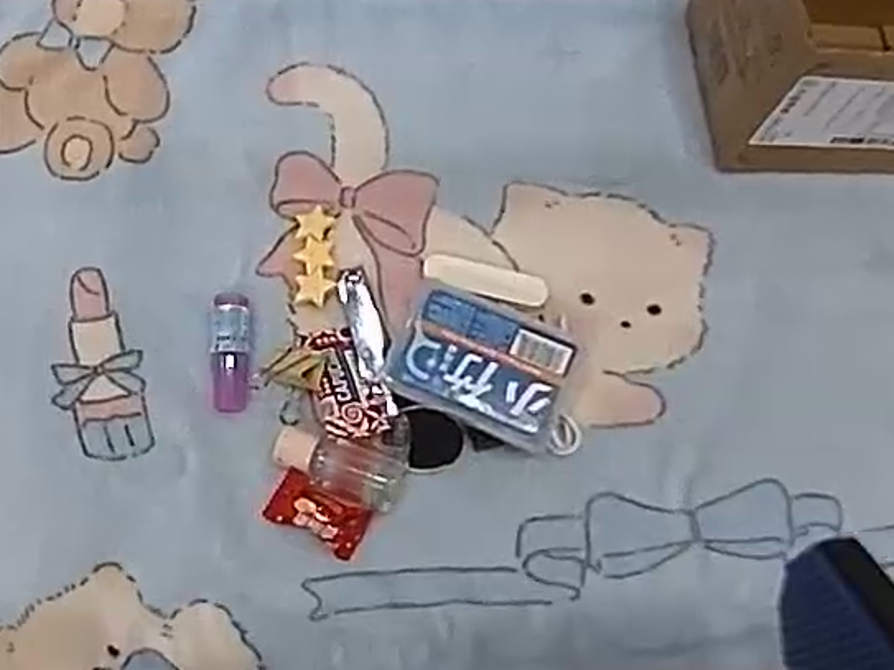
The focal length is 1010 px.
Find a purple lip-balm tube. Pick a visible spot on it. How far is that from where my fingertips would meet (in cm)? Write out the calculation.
Where the fingertips would meet: pixel (355, 514), depth ≈ 13.1 cm
Purple lip-balm tube: pixel (231, 353), depth ≈ 44.7 cm
Ahead = object depth − fingertip depth = 44.7 − 13.1 = 31.6 cm
Right of the fingertips ≈ -5.6 cm
Down from the fingertips ≈ 1.1 cm
Total distance = √(ahead² + right² + down²) = √(31.6² + (-5.6)² + 1.1²) = 32.1 cm
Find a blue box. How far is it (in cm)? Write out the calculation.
Location: (483, 377)
Edge pixels: (406, 330), (558, 398)
Size in the image = √((558 − 406)² + (398 − 330)²) = 167 px
Physical size ≈ 7.0 cm
Depth = focal length × physical size / size in the image = 1010 × 7.0 / 167 = 42.3 cm
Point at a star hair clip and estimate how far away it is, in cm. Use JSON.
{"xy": [305, 262], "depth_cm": 46.6}
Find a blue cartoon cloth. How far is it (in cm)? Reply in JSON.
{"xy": [828, 349], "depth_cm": 45.7}
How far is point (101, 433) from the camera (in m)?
0.433
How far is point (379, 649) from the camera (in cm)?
40.2
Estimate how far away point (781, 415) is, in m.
0.444
